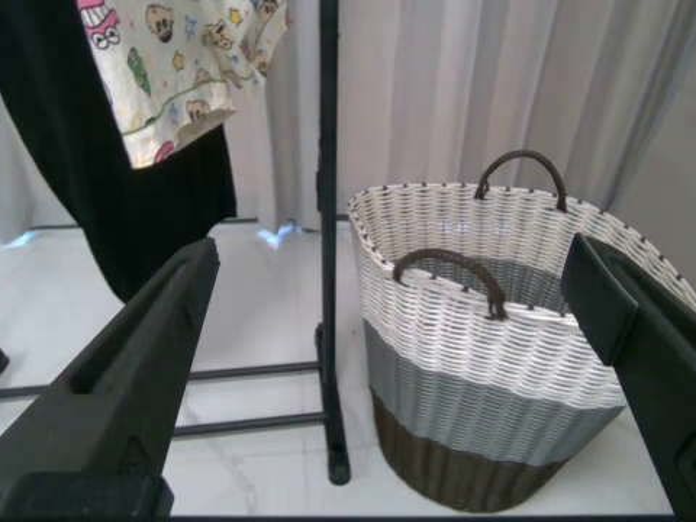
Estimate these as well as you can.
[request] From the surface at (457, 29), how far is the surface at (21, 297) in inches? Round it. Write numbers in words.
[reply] fifty-five inches
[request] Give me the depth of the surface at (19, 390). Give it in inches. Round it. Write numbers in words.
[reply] thirty-eight inches
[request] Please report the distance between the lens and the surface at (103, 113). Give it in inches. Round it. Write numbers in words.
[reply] twenty-two inches
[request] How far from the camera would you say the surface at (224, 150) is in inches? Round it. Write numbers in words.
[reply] thirty-three inches
